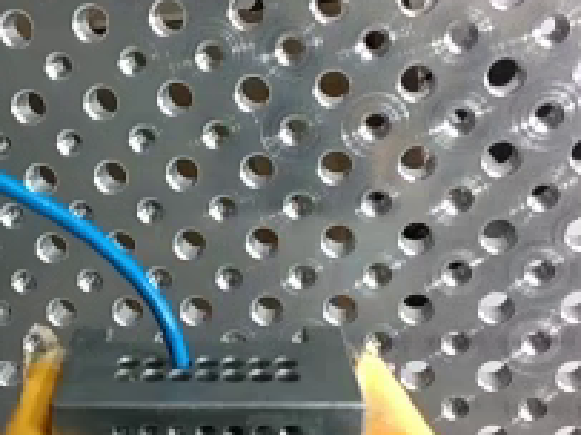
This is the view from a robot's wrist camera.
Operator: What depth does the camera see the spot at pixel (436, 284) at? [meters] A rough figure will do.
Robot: Maybe 0.23 m.
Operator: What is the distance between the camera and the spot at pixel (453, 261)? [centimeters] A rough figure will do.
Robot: Depth: 23 cm.
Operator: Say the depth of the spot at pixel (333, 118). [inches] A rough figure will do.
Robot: Its depth is about 9 in.
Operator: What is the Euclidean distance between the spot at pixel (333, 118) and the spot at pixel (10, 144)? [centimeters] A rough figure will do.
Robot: Best guess: 9 cm.
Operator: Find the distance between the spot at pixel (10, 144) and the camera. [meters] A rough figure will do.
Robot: 0.23 m or so.
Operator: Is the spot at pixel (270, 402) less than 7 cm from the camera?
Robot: no
